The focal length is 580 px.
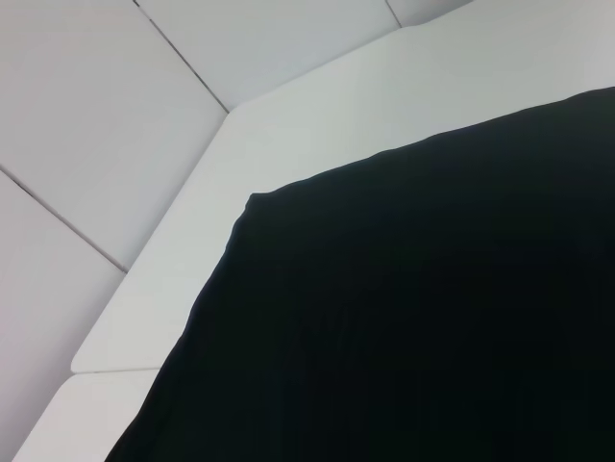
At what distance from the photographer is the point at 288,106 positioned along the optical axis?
38.22 inches

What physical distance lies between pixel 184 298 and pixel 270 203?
16.6cm

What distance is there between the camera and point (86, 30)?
0.933 metres

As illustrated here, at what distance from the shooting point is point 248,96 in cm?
110.4

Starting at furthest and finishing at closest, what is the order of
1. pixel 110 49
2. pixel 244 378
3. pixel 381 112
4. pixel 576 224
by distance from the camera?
pixel 110 49 → pixel 381 112 → pixel 244 378 → pixel 576 224

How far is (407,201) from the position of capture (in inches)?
22.91

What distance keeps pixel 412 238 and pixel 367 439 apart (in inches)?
7.59

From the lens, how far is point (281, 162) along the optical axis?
0.840 meters

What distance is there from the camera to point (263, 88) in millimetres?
1077

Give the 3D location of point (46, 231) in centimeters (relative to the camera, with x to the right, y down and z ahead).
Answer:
(-38.6, -0.2, 85.1)

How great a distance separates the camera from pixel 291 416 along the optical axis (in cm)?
48.7

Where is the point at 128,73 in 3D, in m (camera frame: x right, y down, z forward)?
(-0.311, -0.267, 0.987)

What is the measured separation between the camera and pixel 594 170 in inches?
18.09

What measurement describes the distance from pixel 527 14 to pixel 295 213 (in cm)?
35.7

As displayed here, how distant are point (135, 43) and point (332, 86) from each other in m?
0.360

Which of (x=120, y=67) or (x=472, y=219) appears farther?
(x=120, y=67)

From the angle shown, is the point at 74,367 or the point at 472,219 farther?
the point at 74,367

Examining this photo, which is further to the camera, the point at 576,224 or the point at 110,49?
the point at 110,49

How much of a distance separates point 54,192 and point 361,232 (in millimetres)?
513

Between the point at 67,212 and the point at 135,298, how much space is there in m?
0.172

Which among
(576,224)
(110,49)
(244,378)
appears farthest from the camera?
(110,49)

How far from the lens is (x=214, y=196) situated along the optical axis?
909 mm

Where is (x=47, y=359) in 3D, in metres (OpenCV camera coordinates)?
(-0.374, 0.179, 0.828)
